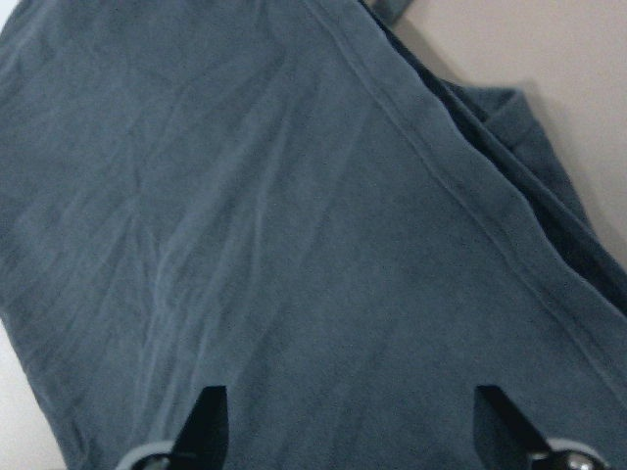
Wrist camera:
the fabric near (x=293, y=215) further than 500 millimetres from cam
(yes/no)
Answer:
No.
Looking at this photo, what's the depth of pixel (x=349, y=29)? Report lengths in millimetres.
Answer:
Maybe 231 millimetres.
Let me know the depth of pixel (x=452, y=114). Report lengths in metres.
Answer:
Estimated at 0.201 metres.
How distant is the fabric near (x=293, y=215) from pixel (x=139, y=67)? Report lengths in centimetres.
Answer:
Best guess: 16.5 centimetres.
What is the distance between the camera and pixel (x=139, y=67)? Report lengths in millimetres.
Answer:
Roughly 307 millimetres from the viewpoint.
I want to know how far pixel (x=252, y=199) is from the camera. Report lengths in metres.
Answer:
Maybe 0.247 metres.
